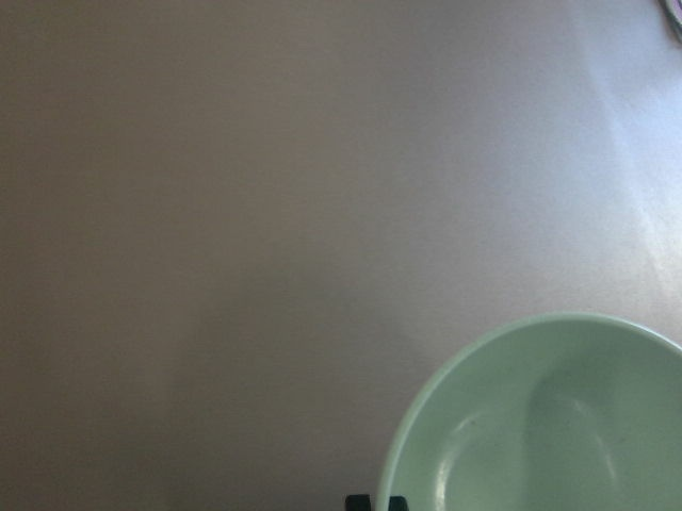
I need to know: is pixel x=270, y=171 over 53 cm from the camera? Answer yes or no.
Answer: no
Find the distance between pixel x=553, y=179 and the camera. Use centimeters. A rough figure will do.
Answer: about 32 cm
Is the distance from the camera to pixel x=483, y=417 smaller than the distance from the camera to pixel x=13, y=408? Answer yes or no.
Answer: no
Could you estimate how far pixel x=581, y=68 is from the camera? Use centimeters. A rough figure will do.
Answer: about 37 cm
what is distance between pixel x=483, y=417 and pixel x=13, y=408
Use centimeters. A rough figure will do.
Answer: about 17 cm
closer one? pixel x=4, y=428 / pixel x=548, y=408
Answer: pixel x=4, y=428
